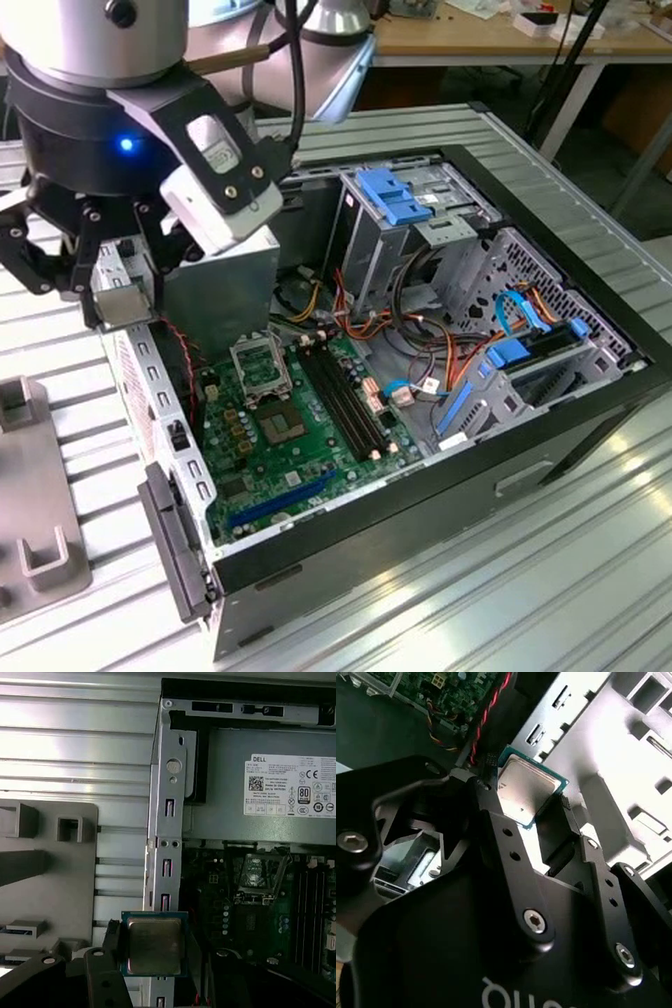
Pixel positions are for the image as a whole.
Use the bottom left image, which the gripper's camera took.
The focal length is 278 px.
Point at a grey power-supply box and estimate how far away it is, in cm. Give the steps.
Pixel: (284, 791)
Endpoints: (274, 841), (279, 730)
Apparent size = √((279 - 274)² + (841 - 730)²) = 111 px
Physical size ≈ 7.7 cm
Depth = focal length × physical size / apparent size = 278 × 7.7 / 111 = 19.3 cm
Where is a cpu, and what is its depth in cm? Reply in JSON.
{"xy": [155, 943], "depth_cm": 15.3}
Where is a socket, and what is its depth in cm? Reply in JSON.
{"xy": [261, 875], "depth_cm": 32.4}
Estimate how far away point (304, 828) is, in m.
0.19
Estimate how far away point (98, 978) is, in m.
0.09
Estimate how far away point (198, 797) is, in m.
0.18
